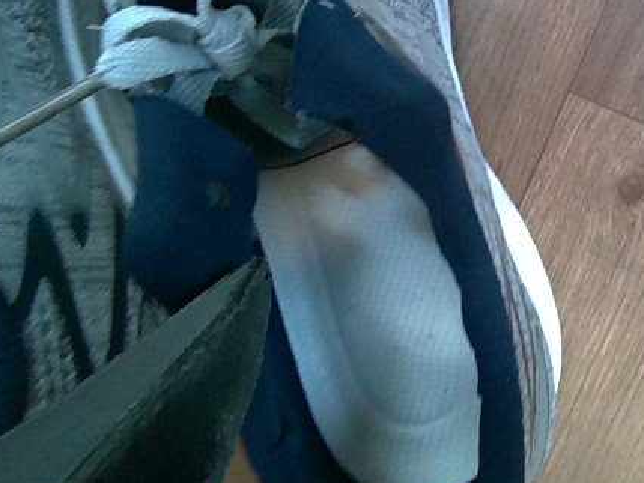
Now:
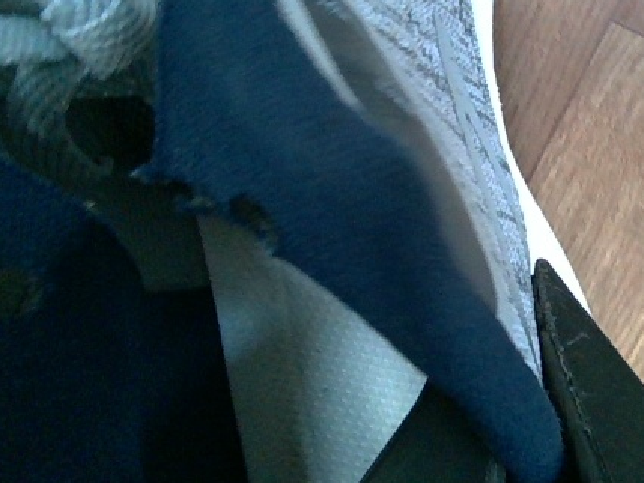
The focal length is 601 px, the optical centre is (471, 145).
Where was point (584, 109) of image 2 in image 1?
[553, 160]
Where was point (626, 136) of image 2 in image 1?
[586, 179]
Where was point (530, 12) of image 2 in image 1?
[507, 89]
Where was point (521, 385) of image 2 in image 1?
on the gripper
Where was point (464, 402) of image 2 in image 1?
on the gripper
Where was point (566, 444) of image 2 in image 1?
on the gripper
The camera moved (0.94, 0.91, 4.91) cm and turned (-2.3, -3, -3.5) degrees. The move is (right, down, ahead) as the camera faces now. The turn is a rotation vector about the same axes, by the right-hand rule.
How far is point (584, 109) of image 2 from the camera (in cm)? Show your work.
Match in image 1: (553, 160)
Lens distortion: small
With the camera's turn undone = (553, 160) rotated by (2.3, 3, 3.5) degrees = (585, 142)
Disparity in y = 142 - 109 = 33 px
Pixels from centre = 142 - 145 = -3 px
Depth = (focal length * move down - pixels from centre * move ahead) / disparity = (601 * 0.91 - (-3) * 4.91) / 33 = (546.91 - (-14.73)) / 33 = 561.64 / 33 = 17.0 cm
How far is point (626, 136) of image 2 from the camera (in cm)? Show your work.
Match in image 1: (586, 179)
Lens distortion: small
With the camera's turn undone = (586, 179) rotated by (2.3, 3, 3.5) degrees = (617, 163)
Disparity in y = 163 - 136 = 27 px
Pixels from centre = 163 - 145 = 18 px
Depth = (focal length * move down - pixels from centre * move ahead) / disparity = (601 * 0.91 - 18 * 4.91) / 27 = (546.91 - 88.38) / 27 = 458.53 / 27 = 17.0 cm
